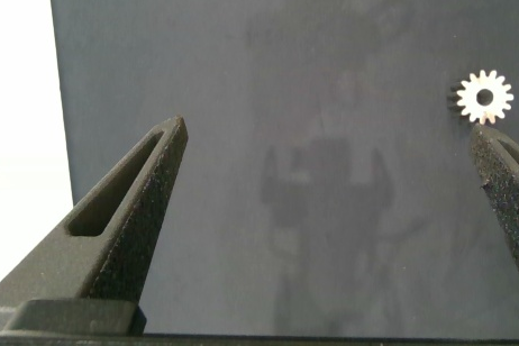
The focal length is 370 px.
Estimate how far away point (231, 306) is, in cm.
39.7
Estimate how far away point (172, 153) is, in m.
0.11
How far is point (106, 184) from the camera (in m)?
0.09
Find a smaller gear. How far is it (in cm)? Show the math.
Location: (483, 93)
Edges: (462, 115), (504, 83)
Size in pixels = sqrt((504 - 462)**2 + (115 - 83)**2) = 53 px
Real size ~ 4.8 cm
Distance from the camera = focal length * real size / size in pixels = 370 * 4.8 / 53 = 33.5 cm
